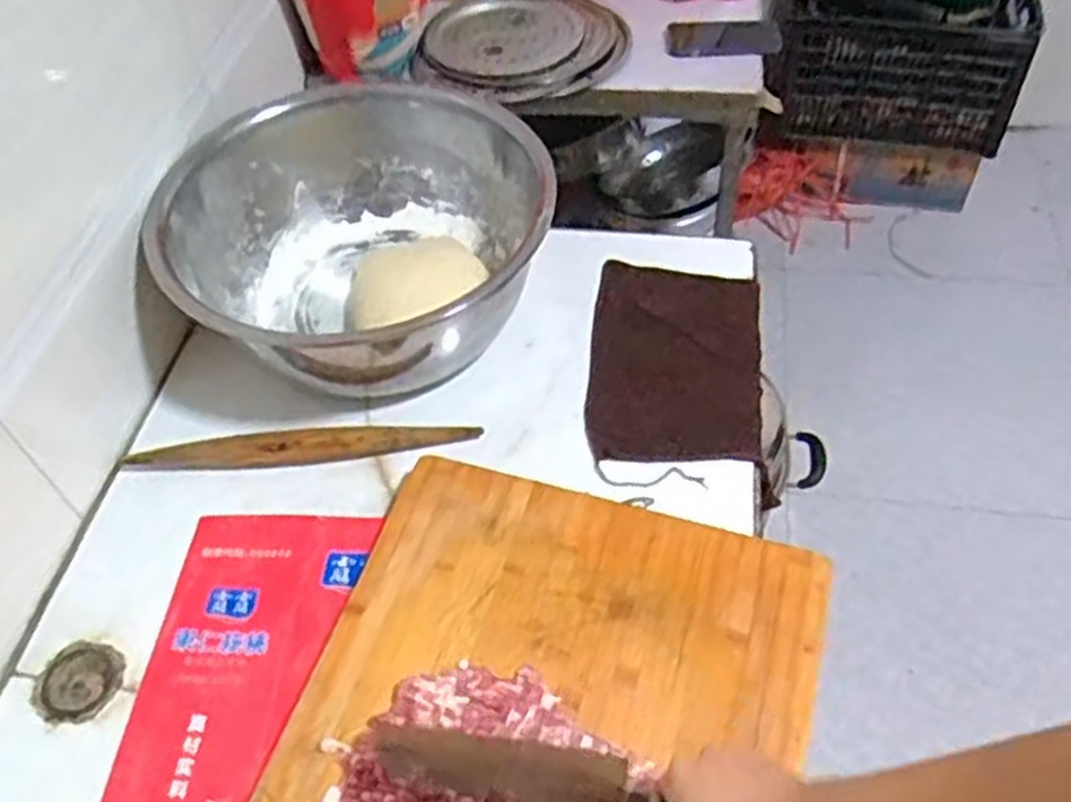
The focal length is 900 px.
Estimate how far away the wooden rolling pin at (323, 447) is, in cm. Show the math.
Endpoints: (119, 463), (484, 431)
True size ≈ 34.8 cm
Size in pixels = √((484 − 119)² + (463 − 431)²) = 366 px
Distance from the camera = focal length × true size / size in pixels = 900 × 34.8 / 366 = 85.6 cm
